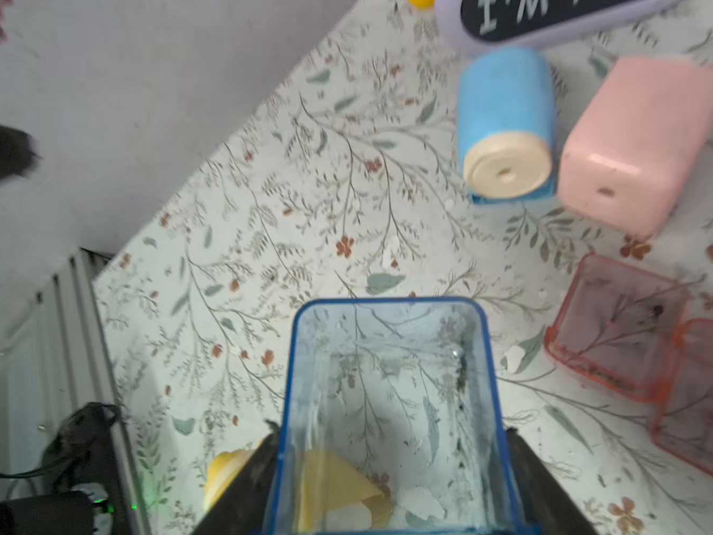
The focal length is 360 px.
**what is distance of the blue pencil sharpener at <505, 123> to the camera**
Close to 7.0 inches.

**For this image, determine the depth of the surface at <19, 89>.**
Around 14.9 inches.

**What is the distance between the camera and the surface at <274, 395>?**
Around 11.3 inches.

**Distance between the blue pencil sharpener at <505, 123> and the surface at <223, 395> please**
Around 11.2 inches, point to point.

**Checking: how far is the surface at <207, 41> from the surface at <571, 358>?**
About 19.0 inches.

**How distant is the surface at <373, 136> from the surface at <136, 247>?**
They're about 11.9 inches apart.

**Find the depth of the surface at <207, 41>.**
17.0 inches or so.

